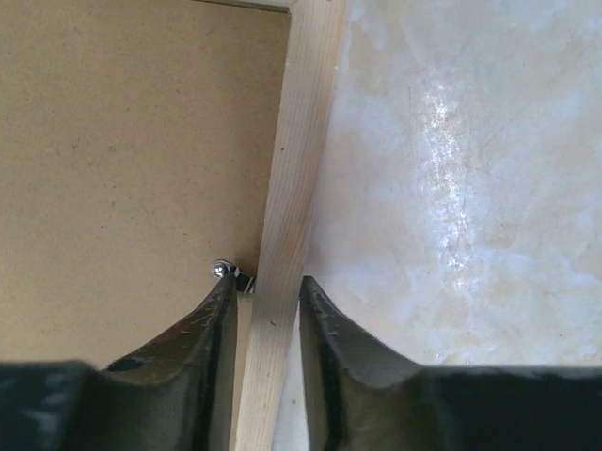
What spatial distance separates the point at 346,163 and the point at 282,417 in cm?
12.0

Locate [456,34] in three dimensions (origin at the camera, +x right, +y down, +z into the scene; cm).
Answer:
(4.7, -5.9, 12.6)

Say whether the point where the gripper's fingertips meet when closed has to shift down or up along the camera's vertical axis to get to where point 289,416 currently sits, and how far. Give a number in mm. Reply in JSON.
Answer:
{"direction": "down", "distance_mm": 66}

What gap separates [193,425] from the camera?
0.062 metres

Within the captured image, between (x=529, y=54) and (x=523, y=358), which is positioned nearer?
(x=529, y=54)

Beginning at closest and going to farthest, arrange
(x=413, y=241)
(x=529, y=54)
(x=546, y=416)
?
1. (x=546, y=416)
2. (x=529, y=54)
3. (x=413, y=241)

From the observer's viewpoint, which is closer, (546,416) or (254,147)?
(546,416)

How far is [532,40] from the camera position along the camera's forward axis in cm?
12.6

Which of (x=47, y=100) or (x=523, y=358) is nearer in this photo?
(x=47, y=100)

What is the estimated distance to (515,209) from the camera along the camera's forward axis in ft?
0.473

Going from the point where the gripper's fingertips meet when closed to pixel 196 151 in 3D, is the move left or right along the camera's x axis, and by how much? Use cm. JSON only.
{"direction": "left", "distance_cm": 2.7}

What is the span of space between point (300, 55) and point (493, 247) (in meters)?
0.095

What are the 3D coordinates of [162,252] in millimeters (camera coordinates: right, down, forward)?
(-55, 11, 159)

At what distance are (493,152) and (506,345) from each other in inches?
3.08

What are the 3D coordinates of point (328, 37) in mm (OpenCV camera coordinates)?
(8, -58, 126)

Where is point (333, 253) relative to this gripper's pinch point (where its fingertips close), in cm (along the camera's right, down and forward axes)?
(2.3, -1.1, 0.6)

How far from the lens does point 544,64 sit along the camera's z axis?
0.418ft

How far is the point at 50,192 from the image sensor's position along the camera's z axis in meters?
0.153

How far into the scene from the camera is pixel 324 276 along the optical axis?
6.23 inches

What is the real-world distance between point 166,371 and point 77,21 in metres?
0.124

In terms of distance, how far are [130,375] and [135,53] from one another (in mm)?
112

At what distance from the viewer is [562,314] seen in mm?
157

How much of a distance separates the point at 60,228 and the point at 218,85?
0.087 metres

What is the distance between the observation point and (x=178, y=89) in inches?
5.42

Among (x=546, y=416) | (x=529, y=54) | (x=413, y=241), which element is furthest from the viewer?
(x=413, y=241)

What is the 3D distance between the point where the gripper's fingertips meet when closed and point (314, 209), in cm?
3.2

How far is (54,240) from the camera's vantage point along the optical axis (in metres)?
0.160
